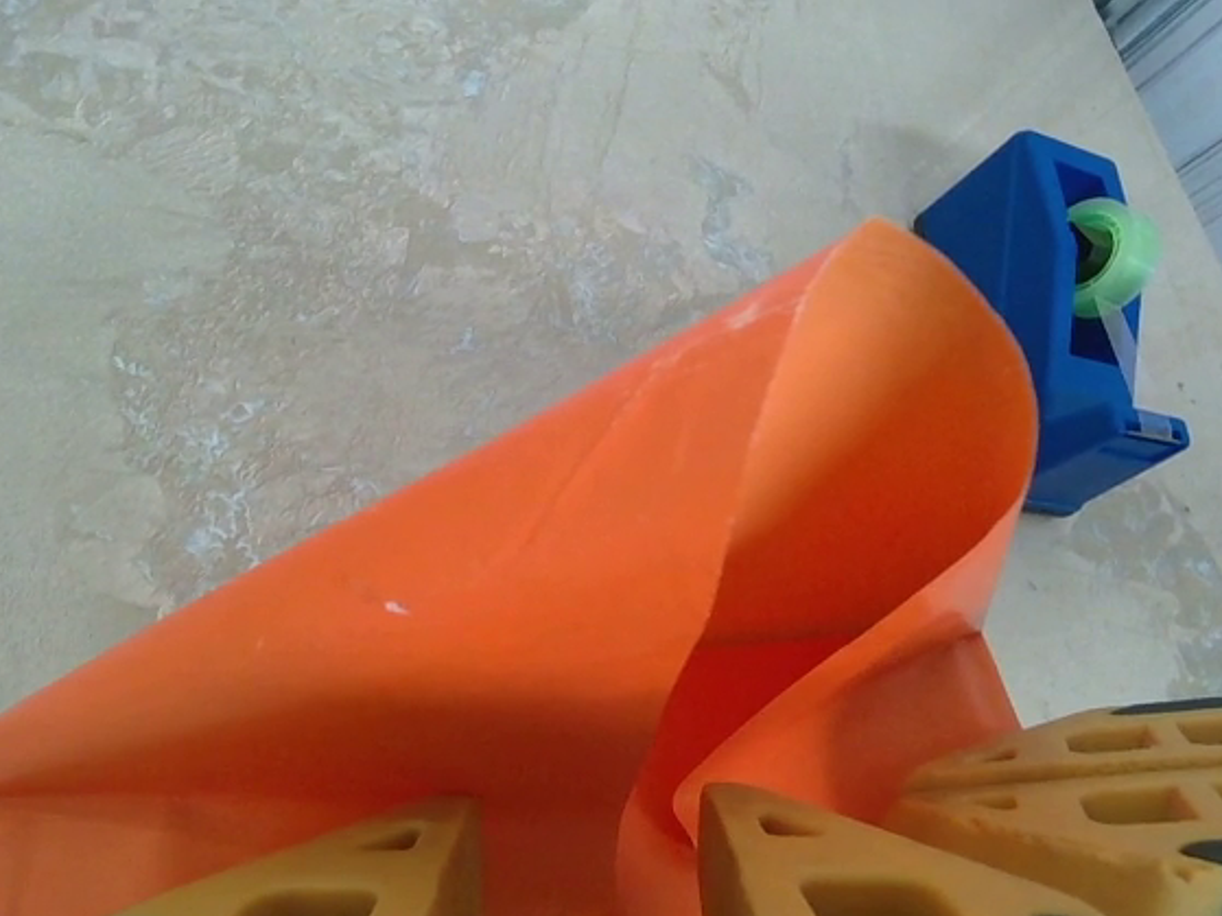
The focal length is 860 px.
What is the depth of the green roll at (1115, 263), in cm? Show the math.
Actual size: about 4.5 cm
Edge pixels: (1111, 199), (1119, 308)
Apparent size = sqrt((1119 - 1111)^2 + (308 - 199)^2) = 109 px
Depth = focal length * actual size / apparent size = 860 * 4.5 / 109 = 35.5 cm
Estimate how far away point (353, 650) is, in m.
0.08
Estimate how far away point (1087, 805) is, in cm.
9.6
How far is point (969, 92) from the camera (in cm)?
48.0
